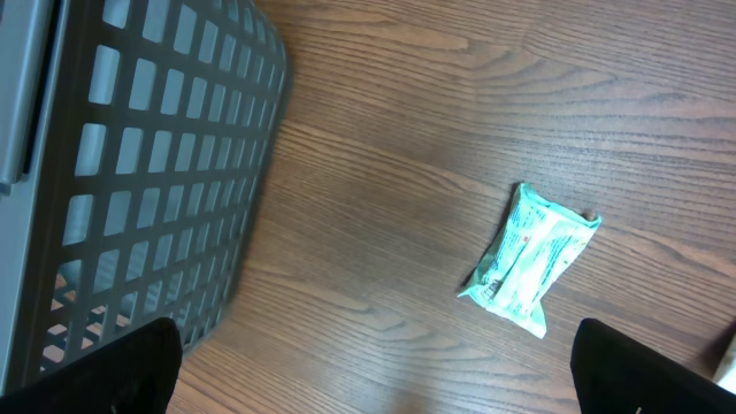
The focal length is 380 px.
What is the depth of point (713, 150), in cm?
31.4
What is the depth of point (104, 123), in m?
0.175
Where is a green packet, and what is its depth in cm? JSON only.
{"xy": [545, 235], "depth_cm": 34.0}
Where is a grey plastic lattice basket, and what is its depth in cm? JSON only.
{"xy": [154, 115], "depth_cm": 20.9}
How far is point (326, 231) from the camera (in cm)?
40.7
